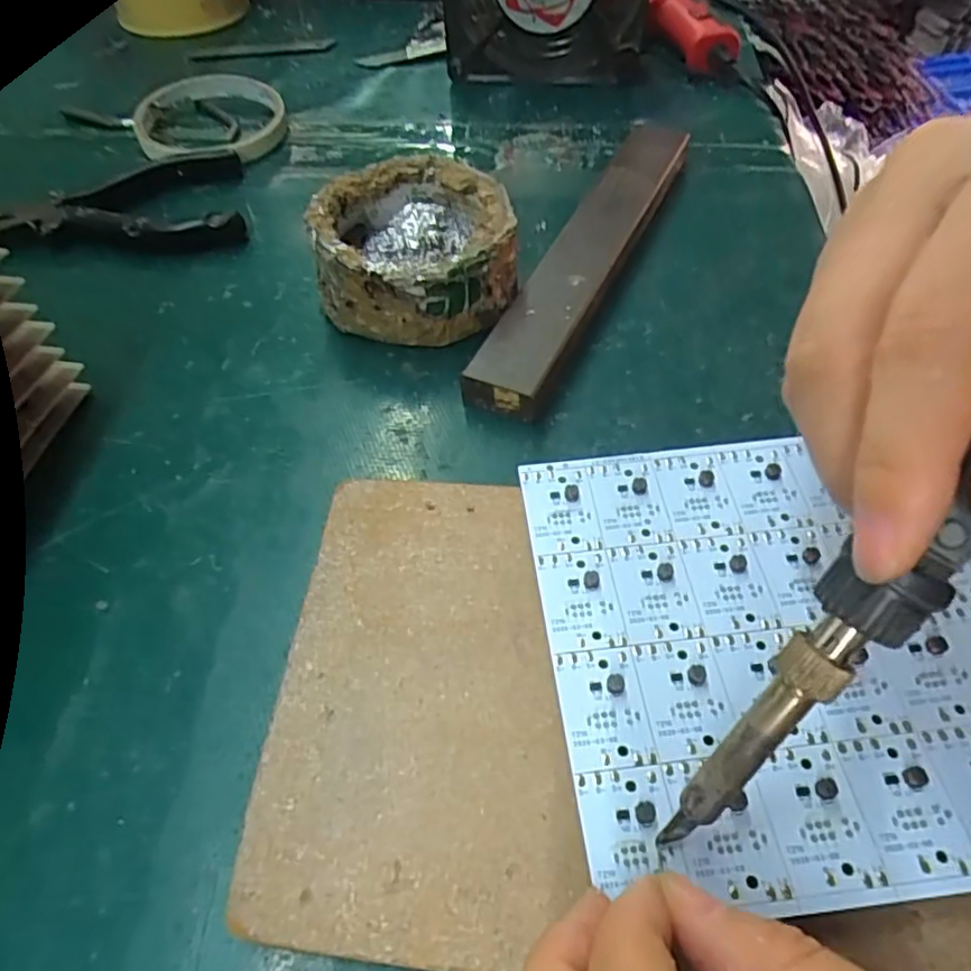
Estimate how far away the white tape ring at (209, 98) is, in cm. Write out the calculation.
Edges: (132, 115), (288, 120)
Actual size ≈ 9.1 cm
Size in the image = sqrt((288 - 132)^2 + (120 - 115)^2) = 156 px
Focal length ≈ 680 px
Depth = focal length * actual size / size in the image = 680 * 9.1 / 156 = 39.7 cm
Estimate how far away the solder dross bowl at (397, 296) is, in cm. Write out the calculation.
Edges: (312, 247), (517, 247)
Actual size ≈ 8.7 cm
Size in the image = 517 - 312 = 205 px
Depth = focal length * actual size / size in the image = 680 * 8.7 / 205 = 28.9 cm
